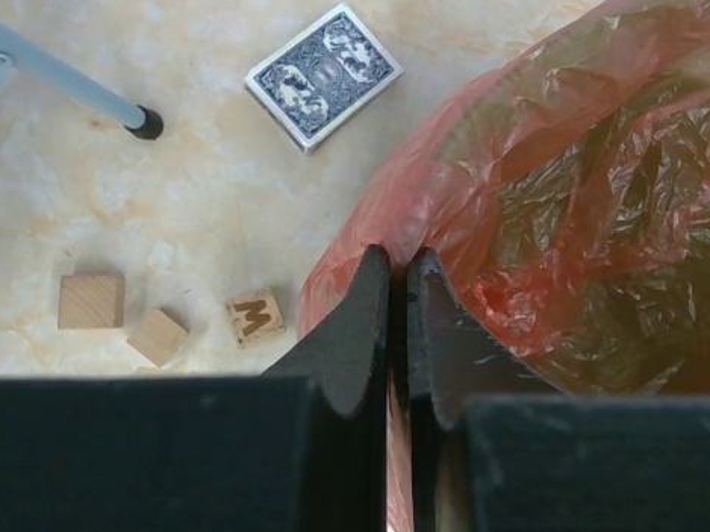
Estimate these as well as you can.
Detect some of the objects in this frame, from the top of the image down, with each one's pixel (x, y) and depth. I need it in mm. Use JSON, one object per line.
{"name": "deck of cards", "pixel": [335, 67], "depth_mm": 446}
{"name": "wooden block", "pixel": [85, 300], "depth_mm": 368}
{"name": "wooden block", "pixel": [256, 317], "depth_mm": 388}
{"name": "wooden block", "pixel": [159, 335], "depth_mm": 379}

